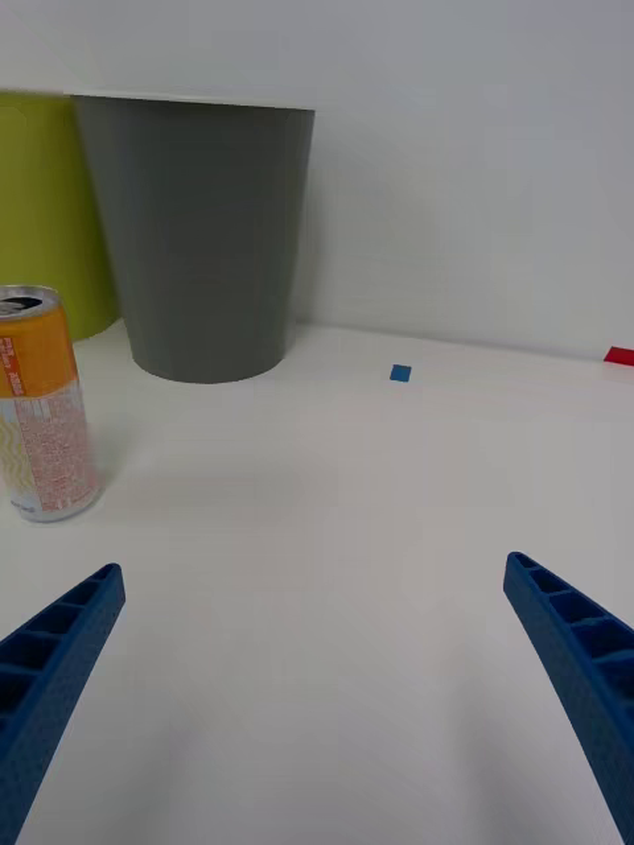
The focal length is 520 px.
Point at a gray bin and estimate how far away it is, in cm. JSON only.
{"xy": [201, 230], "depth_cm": 40.2}
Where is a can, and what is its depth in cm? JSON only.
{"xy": [45, 446], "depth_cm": 28.6}
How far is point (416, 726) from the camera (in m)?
0.219
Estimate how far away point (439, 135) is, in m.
0.492
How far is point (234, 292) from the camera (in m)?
0.440
